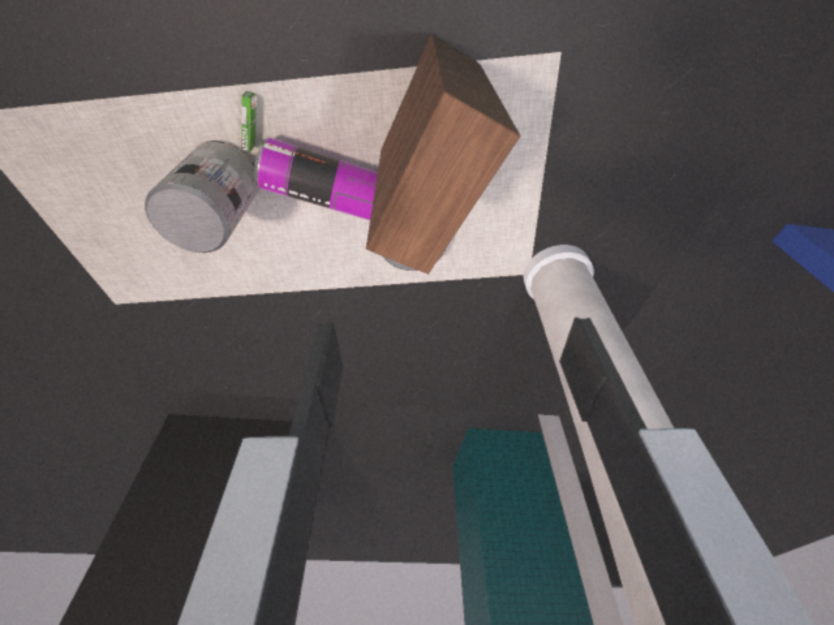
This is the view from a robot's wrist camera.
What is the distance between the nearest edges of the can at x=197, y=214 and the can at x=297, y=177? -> 0.3 inches
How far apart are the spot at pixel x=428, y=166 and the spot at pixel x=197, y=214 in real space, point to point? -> 9.4 inches
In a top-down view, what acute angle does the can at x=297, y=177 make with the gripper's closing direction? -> 20°
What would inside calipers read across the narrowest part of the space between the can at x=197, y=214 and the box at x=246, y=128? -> 0.4 inches
